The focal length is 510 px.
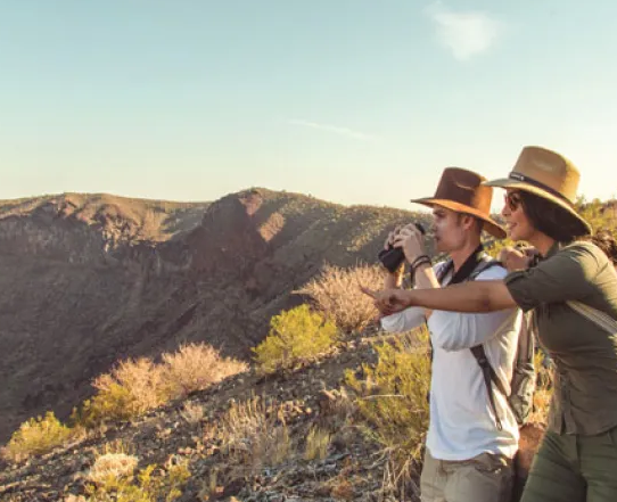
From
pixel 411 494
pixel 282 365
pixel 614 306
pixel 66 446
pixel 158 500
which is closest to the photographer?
pixel 614 306

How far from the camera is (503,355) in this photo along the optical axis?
2.08 meters

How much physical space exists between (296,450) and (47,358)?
43544 mm

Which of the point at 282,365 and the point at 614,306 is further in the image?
the point at 282,365

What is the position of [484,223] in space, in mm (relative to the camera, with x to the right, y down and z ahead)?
(799, -125, 2387)

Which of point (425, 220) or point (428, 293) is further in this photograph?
point (425, 220)

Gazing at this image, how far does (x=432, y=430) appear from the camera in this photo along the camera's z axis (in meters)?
2.23

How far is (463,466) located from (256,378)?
7.70m

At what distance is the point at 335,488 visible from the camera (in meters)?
3.79

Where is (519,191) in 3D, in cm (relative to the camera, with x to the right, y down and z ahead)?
(80, -23, 200)

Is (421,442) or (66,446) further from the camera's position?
(66,446)

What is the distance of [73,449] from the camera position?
413 inches

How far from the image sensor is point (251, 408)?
7.11 meters

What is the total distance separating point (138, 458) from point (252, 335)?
19.7 meters

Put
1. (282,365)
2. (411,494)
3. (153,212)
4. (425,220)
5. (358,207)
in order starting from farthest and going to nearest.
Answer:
1. (153,212)
2. (358,207)
3. (425,220)
4. (282,365)
5. (411,494)

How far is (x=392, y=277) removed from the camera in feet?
7.74

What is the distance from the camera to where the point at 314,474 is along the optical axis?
4312 millimetres

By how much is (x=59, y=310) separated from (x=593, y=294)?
2119 inches

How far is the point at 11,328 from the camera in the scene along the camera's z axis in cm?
4688

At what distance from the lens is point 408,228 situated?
7.30ft

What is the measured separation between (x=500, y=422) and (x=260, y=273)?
35.3 meters

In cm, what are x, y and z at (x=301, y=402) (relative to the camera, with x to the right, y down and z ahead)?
(-10, 200, 681)

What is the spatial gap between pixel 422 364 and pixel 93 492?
4545 millimetres
